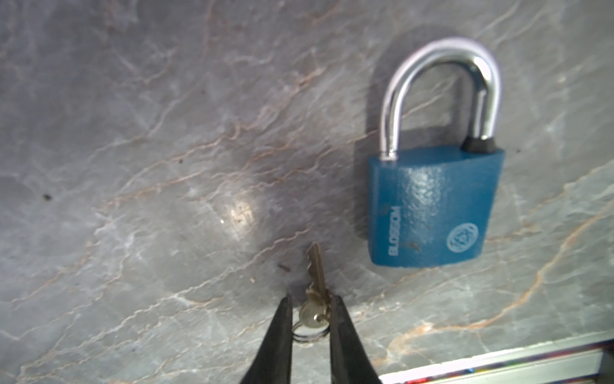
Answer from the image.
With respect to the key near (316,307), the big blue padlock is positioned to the right in the frame.
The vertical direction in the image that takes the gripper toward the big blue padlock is up.
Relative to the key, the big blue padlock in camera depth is closer.
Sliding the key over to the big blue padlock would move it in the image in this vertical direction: up.
